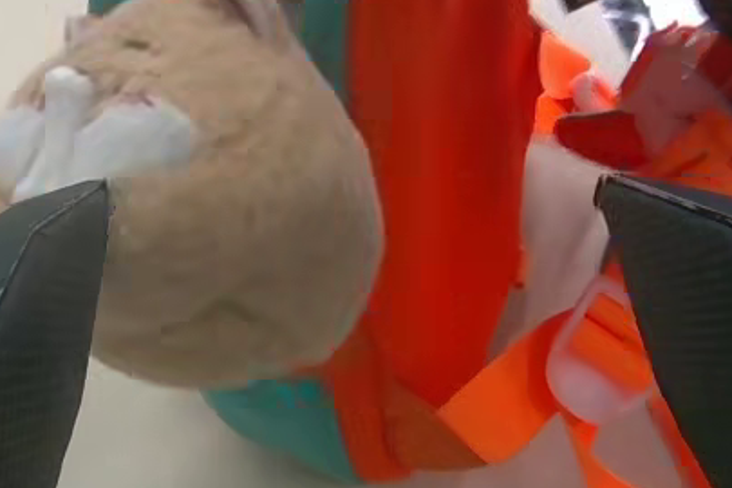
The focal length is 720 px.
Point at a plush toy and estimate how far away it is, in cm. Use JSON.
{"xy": [187, 98], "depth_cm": 10.8}
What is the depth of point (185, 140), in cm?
10.4
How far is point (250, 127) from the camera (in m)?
0.11
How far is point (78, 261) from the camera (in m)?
0.09
